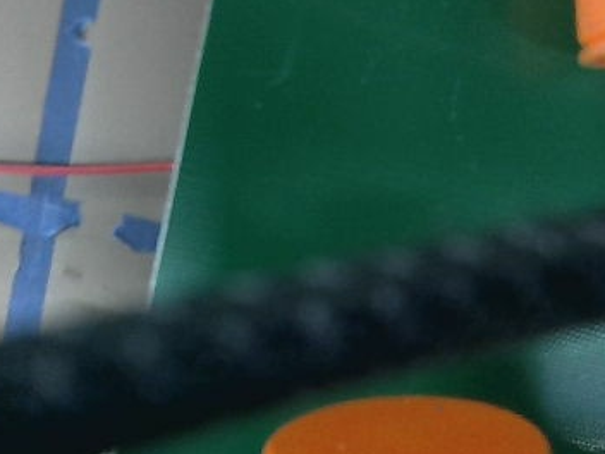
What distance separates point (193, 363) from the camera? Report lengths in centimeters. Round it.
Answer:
Around 15 cm
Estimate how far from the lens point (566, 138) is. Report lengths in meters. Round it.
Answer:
Around 0.16 m
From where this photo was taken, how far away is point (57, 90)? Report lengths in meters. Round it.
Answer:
Around 0.23 m
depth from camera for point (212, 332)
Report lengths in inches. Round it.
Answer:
Around 6 in
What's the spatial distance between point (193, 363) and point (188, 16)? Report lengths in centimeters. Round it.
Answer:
Around 12 cm
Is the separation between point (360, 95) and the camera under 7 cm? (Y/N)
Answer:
N
